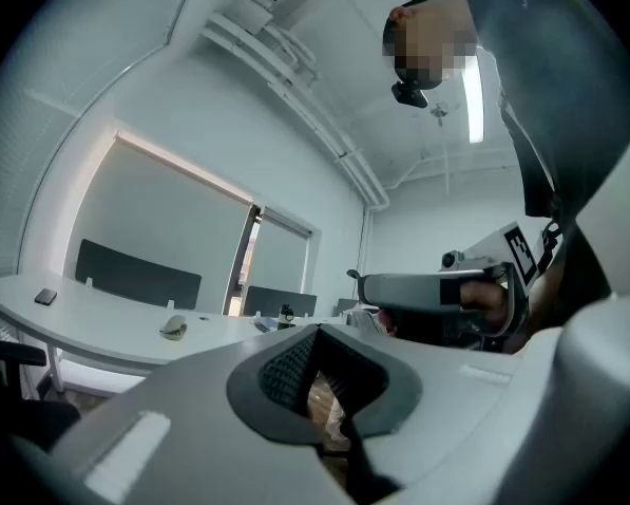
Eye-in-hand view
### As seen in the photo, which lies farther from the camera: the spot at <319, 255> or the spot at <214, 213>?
spot at <319, 255>

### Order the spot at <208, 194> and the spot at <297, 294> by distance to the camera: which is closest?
spot at <208, 194>

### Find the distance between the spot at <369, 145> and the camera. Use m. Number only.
2.39

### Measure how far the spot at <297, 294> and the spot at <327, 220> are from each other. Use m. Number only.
1.04

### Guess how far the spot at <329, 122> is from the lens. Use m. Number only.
1.53

